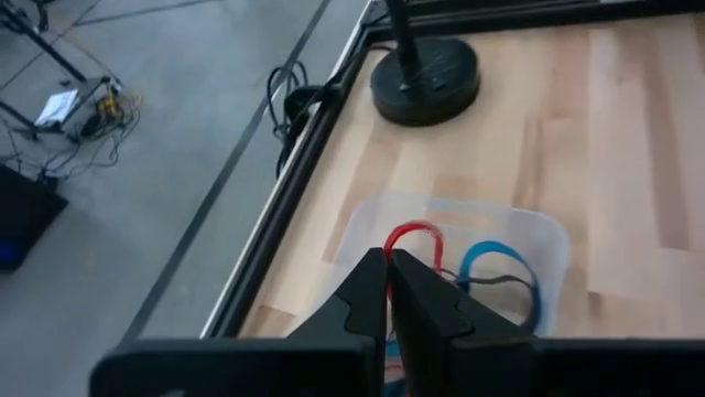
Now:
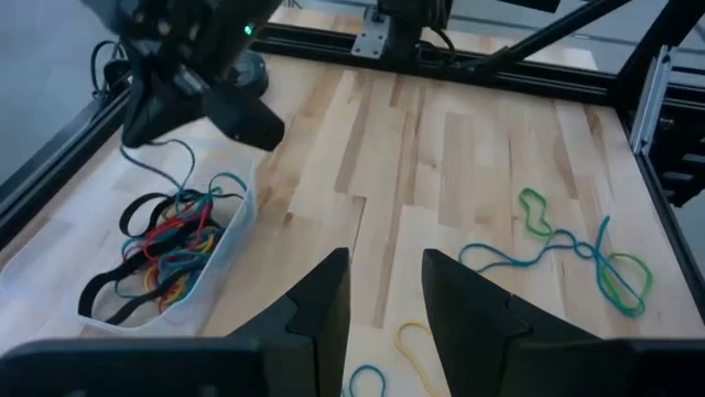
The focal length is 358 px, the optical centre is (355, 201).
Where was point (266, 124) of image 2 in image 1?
moved
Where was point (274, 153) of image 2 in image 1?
[529, 186]
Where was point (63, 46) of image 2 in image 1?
[222, 71]
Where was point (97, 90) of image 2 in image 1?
[277, 126]
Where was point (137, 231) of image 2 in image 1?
hidden
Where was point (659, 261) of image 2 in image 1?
out of view
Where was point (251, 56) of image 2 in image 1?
[447, 45]
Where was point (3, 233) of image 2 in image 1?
[230, 331]
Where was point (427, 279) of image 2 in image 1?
on the gripper
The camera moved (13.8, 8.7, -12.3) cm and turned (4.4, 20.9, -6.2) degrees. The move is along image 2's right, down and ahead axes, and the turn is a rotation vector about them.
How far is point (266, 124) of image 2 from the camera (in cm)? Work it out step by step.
Same point in image 1: it moved, so can't triangulate
Estimated depth ≈ 25.6 cm
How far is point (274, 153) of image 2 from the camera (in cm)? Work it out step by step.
Same point in image 1: (529, 186)
Lens distortion: small
Without the rotation = (529, 186) rotated by (-4.4, -20.9, 6.2) degrees = (386, 224)
Shift in x = 386 - 274 = 112 px
Pixels from centre = 386 - 355 = 31 px
Depth = (focal length * move right - pixels from centre * move ahead) / shift = (358 * 13.8 - 31 * (-12.3)) / 112 = (4940.4 - (-381.3)) / 112 = 5321.7 / 112 = 47.5 cm
